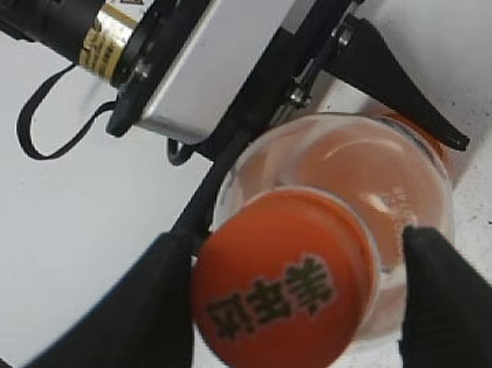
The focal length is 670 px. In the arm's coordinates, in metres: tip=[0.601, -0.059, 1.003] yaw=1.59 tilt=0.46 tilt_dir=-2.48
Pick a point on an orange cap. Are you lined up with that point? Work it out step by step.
Orange cap: pixel (283, 286)
Where the gripper would land: (299, 286)
Offset right in the picture: about 0.002 m
Offset up in the picture: about 0.004 m
Picture right, in the arm's axes = (cos(yaw), sin(yaw)) = (cos(1.59), sin(1.59)) = (-0.019, 1.000)
Picture up, in the arm's axes = (-sin(yaw), cos(yaw)) = (-1.000, -0.019)
Move = offset right * picture right + offset up * picture up = 0.002 * (-0.019, 1.000) + 0.004 * (-1.000, -0.019) = (-0.004, 0.002) m
Target = tip + move = (0.601, -0.059) + (-0.004, 0.002) = (0.597, -0.057) m
Distance to move = sqrt((-0.004)^2 + 0.002^2) = 0.004 m
Lined up (within 0.02 m)? 0.004 < 0.02, so yes
